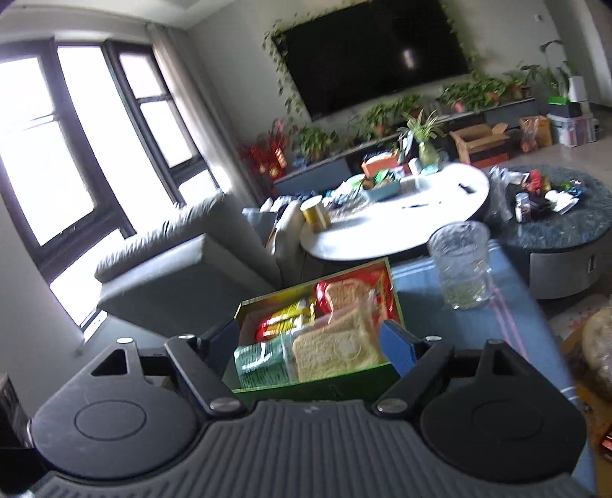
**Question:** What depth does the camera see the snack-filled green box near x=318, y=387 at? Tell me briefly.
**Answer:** Close to 0.28 m.

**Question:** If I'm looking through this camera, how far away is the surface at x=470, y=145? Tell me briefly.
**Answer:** The camera is 1.70 m from the surface at x=470, y=145.

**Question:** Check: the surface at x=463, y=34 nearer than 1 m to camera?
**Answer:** No.

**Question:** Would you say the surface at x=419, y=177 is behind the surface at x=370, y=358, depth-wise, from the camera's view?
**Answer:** Yes.

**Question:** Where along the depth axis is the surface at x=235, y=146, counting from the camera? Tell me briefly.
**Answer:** That's 2.35 m.

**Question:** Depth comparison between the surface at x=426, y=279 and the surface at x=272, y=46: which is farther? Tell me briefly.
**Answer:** It would be the surface at x=272, y=46.

